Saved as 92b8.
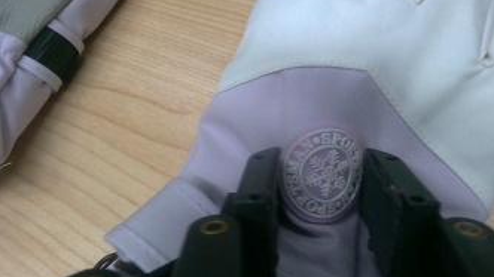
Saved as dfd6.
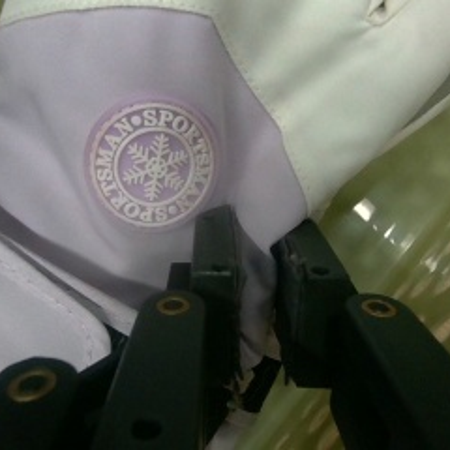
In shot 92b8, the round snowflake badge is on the right.
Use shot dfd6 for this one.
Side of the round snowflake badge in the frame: left.
